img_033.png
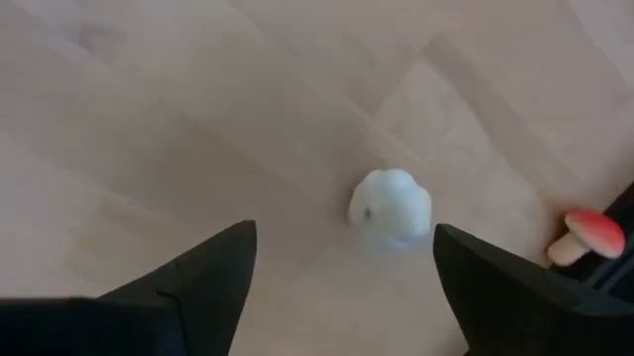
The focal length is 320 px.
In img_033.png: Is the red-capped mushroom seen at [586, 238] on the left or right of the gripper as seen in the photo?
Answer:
Right
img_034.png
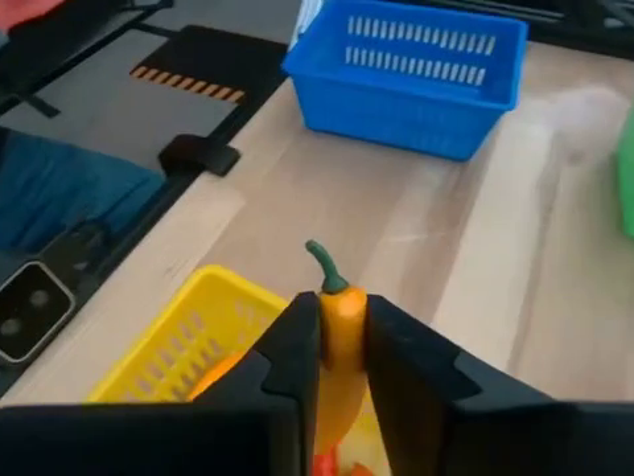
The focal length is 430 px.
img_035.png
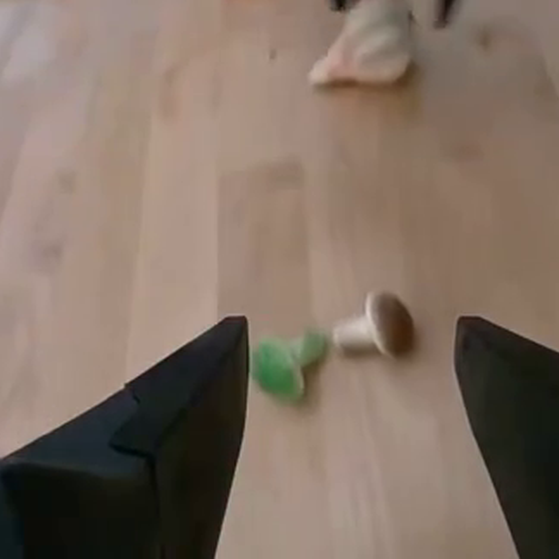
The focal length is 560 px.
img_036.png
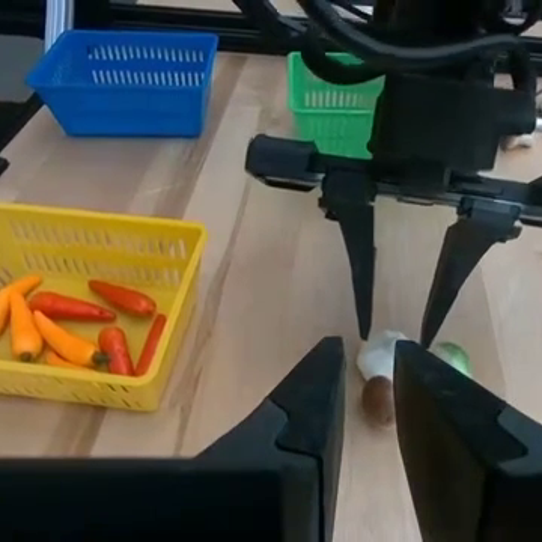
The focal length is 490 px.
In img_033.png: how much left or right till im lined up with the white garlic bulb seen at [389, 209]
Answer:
Right: 23 mm
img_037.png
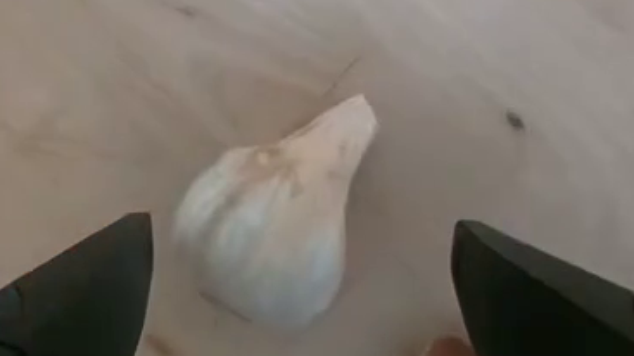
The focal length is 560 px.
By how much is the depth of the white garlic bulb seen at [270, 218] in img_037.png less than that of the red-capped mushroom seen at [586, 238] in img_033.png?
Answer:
39 mm
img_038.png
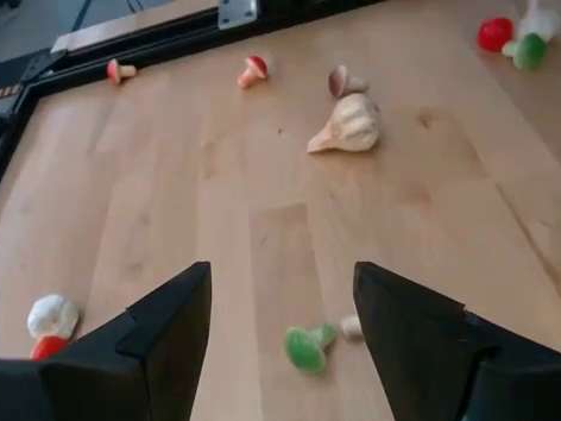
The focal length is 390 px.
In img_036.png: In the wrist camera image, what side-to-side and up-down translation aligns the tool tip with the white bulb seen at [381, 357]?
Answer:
Right: 21 mm, down: 89 mm
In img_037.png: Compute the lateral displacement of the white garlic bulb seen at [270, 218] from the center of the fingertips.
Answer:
Left: 7 mm
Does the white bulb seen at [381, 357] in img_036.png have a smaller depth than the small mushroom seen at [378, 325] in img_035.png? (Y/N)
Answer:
N
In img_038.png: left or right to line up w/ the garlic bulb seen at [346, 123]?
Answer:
Right
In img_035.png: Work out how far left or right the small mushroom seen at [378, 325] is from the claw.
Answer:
Right: 20 mm
